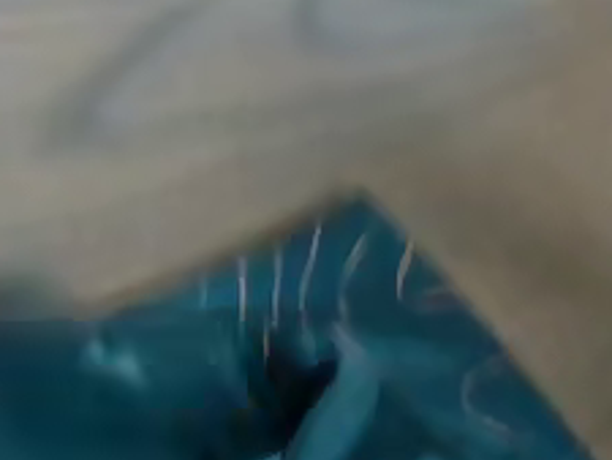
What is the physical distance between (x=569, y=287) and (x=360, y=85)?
0.13 metres

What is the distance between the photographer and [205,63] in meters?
0.35

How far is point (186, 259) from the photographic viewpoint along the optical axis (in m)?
0.30

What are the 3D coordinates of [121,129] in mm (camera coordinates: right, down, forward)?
(-64, -35, 315)

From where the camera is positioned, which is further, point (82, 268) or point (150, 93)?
point (150, 93)

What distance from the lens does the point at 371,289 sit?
325 mm

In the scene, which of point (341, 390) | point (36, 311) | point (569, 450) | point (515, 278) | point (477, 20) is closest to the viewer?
point (36, 311)

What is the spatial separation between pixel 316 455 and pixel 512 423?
8.7 centimetres

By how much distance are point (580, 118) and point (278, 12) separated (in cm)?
17.6

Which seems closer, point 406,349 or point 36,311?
point 36,311

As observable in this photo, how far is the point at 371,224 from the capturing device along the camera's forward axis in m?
0.34

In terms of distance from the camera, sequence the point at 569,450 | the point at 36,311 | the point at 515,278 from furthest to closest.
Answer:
the point at 515,278 → the point at 569,450 → the point at 36,311

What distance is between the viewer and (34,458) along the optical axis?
23.6cm

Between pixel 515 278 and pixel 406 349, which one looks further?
pixel 515 278

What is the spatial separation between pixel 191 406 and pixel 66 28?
0.497ft

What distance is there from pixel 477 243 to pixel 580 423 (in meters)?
0.08

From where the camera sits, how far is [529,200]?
40.5cm

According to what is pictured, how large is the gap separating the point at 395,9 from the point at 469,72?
0.05 metres

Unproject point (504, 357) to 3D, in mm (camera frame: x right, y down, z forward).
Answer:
(77, 50, 338)

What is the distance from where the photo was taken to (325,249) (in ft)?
1.07

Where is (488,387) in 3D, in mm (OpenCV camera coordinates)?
(68, 59, 324)

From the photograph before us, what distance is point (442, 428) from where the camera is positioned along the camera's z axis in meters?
0.30

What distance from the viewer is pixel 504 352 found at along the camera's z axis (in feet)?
1.12
